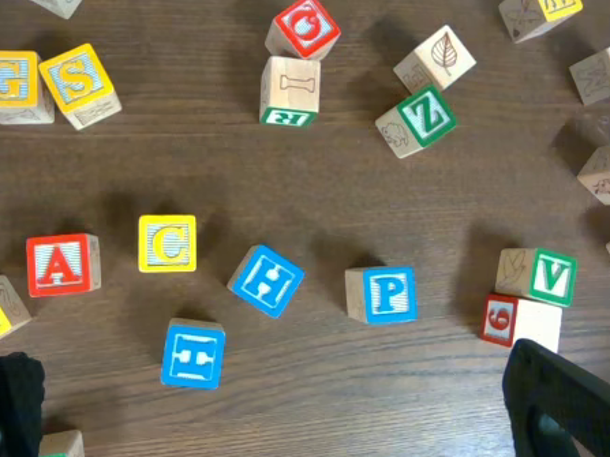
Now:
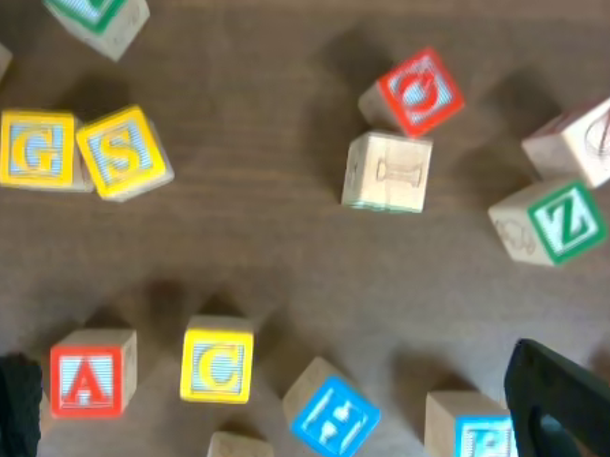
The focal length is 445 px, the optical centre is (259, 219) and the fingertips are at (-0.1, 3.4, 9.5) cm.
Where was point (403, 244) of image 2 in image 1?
[312, 152]
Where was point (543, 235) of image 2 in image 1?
[411, 125]
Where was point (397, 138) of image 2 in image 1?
[294, 58]
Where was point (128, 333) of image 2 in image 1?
[92, 235]
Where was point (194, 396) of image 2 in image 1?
[150, 268]
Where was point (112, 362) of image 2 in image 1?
[80, 247]
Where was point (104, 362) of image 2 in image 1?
[73, 248]
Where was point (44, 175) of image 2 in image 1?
[13, 99]
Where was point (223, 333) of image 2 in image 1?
[170, 216]
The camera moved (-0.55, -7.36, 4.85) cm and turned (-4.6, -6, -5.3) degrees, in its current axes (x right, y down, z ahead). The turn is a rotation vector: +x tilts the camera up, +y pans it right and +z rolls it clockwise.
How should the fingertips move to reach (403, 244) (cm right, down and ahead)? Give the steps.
Match in image 1: (312, 152)
Lens distortion: small
Without the rotation = (312, 152) rotated by (4.6, 6, 5.3) degrees = (369, 121)
Shift in y = 121 - 244 = -123 px
Pixels from centre = 121 - 219 = -98 px
Depth = (focal length * move down - pixels from centre * move ahead) / shift = (445 * (-7.36) - (-98) * 4.85) / (-123) = (-3275.2 - (-475.3)) / (-123) = -2799.9 / (-123) = 22.8 cm
Right of the camera = (x - centre x) * depth / focal length = (403 - 259) * 22.8 / 445 = 7.4 cm
Down from the camera = (y - centre y) * depth / focal length = (244 - 219) * 22.8 / 445 = 1.3 cm
Offset = (right, down, depth) - fingertips = (7.4, 1.3, 22.8) - (-0.1, 3.4, 9.5) = (7.5, -2.1, 13.3) cm
Between the fingers? no
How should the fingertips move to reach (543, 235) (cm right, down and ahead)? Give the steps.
Match in image 1: (411, 125)
Lens distortion: small
Without the rotation = (411, 125) rotated by (4.6, 6, 5.3) degrees = (479, 100)
Shift in y = 100 - 235 = -135 px
Pixels from centre = 100 - 219 = -119 px
Depth = (focal length * move down - pixels from centre * move ahead) / shift = (445 * (-7.36) - (-119) * 4.85) / (-135) = (-3275.2 - (-577.15)) / (-135) = -2698.05 / (-135) = 20.0 cm
Right of the camera = (x - centre x) * depth / focal length = (543 - 259) * 20.0 / 445 = 12.8 cm
Down from the camera = (y - centre y) * depth / focal length = (235 - 219) * 20.0 / 445 = 0.7 cm
Offset = (right, down, depth) - fingertips = (12.8, 0.7, 20.0) - (-0.1, 3.4, 9.5) = (12.9, -2.7, 10.5) cm
Between the fingers? no
